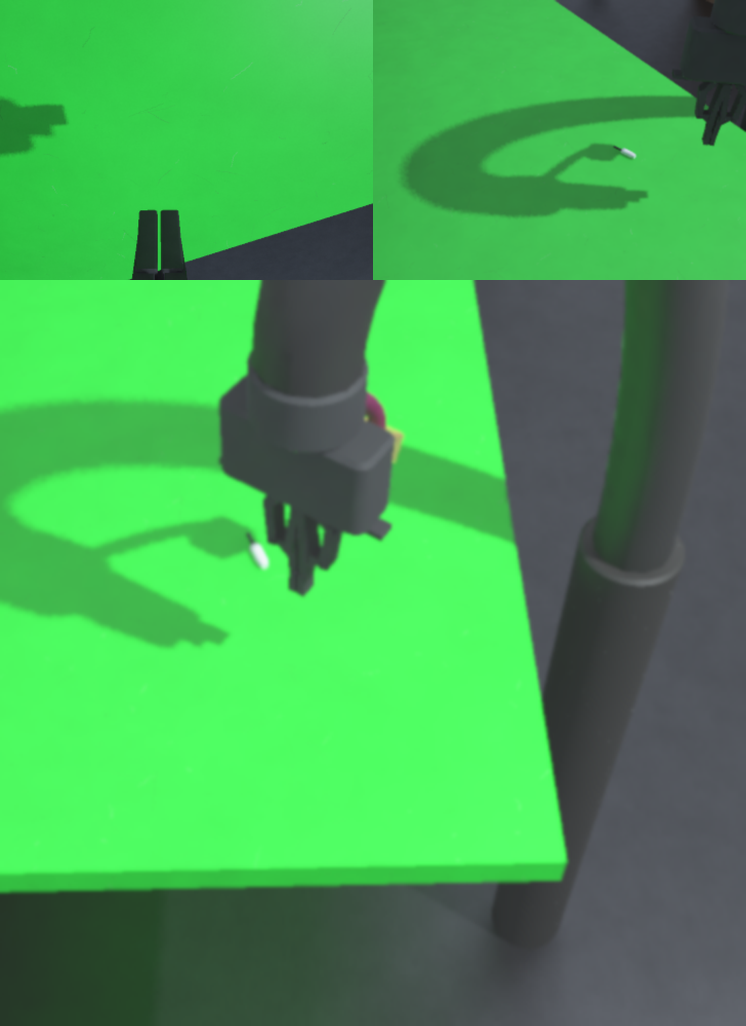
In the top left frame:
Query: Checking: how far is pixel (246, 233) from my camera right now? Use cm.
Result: approximately 26.1 centimeters
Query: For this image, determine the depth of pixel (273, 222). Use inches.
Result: approximately 9.9 inches
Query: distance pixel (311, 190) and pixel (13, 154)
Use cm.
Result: approximately 24.0 centimeters
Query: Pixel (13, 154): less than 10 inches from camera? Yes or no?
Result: yes
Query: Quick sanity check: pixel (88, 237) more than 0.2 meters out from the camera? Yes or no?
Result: yes
